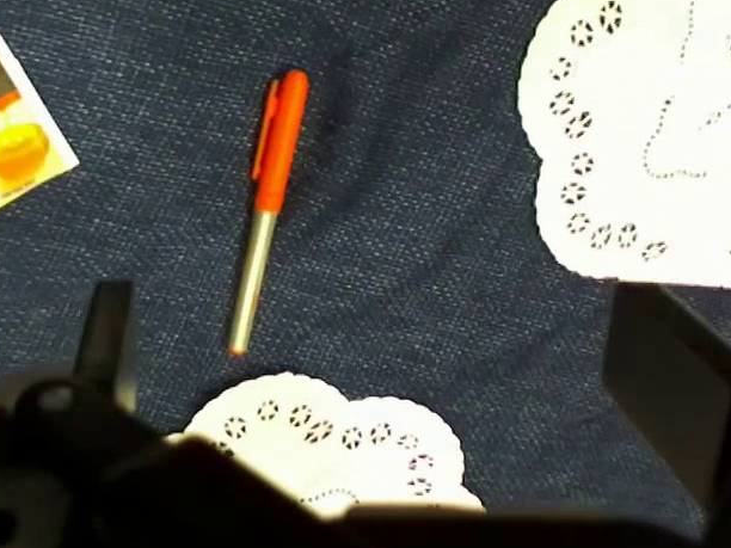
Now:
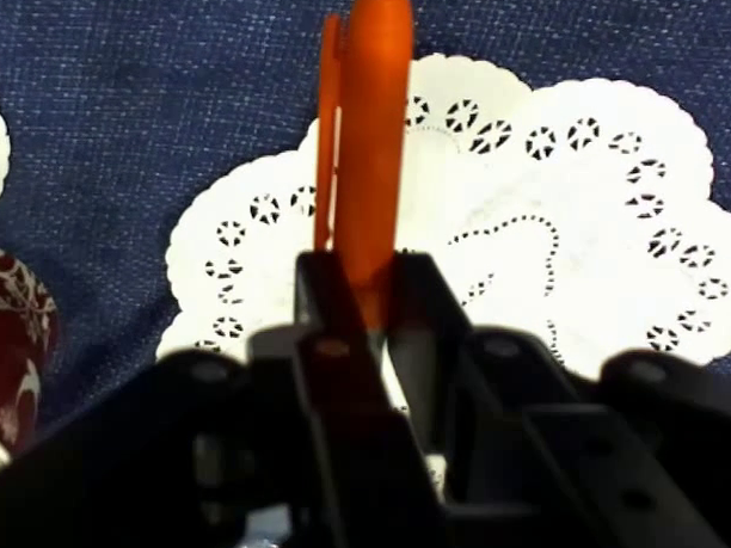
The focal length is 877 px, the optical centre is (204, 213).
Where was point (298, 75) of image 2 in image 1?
[188, 376]
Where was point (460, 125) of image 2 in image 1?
[299, 422]
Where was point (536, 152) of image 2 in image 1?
[349, 444]
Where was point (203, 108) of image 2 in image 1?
hidden
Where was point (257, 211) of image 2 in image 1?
hidden
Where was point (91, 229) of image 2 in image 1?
hidden
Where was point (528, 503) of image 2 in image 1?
on the gripper
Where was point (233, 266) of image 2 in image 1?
hidden
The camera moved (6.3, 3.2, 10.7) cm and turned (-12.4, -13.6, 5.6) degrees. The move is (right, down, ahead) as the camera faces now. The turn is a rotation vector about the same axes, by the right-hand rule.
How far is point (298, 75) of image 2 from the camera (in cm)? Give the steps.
Match in image 1: (188, 376)
Lens distortion: small
Corrected for the turn = (188, 376) rotated by (12.4, 13.6, -5.6) degrees = (405, 176)
Parallax in x = 405 − 298 = 107 px
Pixels from centre = 405 − 204 = 201 px
Depth = (focal length × move right − pixels from centre × move ahead) / parallax = (877 × 6.3 − 201 × 10.7) / 107 = (5525.1 − 2150.7) / 107 = 3374.4 / 107 = 31.5 cm
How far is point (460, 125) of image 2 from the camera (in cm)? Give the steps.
Match in image 1: (299, 422)
Lens distortion: small
Corrected for the turn = (299, 422) rotated by (12.4, 13.6, -5.6) degrees = (526, 213)
Parallax in y = 213 − 125 = 88 px
Pixels from centre = 213 − 213 = 0 px
Depth = (focal length × move down − pixels from centre × move ahead) / parallax = (877 × 3.2 − 0 × 10.7) / 88 = (2806.4 − 0) / 88 = 2806.4 / 88 = 31.9 cm
